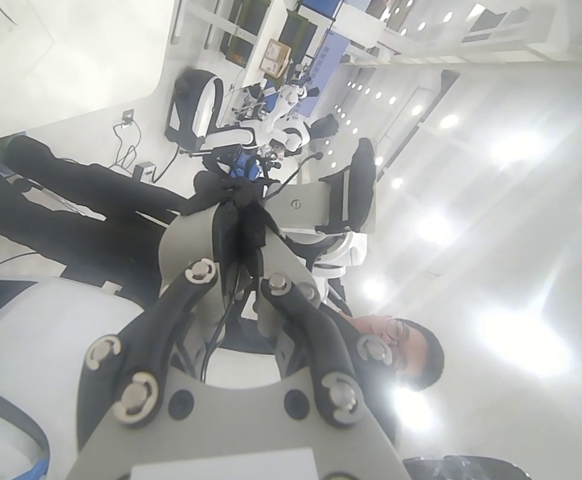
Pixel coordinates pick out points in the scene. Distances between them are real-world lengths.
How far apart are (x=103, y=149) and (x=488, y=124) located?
6031mm

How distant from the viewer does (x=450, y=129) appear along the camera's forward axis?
18.783ft

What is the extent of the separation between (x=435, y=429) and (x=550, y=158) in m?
4.399

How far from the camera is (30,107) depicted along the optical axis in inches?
10.73

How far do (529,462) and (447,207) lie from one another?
3.708m

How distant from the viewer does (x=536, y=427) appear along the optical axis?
15.108ft

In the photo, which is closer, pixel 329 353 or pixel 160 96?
pixel 329 353

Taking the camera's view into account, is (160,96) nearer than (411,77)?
Yes

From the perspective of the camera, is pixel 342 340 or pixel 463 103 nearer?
pixel 342 340

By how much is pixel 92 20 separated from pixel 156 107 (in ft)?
5.836

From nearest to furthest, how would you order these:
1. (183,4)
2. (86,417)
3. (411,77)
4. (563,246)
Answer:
(86,417)
(183,4)
(563,246)
(411,77)

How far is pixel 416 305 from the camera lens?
5.419 metres

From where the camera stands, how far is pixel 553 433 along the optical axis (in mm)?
4475

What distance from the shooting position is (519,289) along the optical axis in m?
4.441

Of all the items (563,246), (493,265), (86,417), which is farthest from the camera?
(493,265)

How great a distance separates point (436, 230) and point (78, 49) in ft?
19.322

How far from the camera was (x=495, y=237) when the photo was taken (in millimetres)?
4679

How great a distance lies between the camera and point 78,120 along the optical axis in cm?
111.0

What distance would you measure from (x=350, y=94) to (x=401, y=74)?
110.0cm

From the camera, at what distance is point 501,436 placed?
4819 mm

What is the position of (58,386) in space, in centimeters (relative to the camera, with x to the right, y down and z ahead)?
(-29.0, 18.1, 30.7)

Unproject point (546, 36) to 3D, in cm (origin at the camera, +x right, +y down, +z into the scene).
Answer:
(350.7, -289.1, 417.2)

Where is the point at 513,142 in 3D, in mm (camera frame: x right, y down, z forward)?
(3418, -1598, 4780)
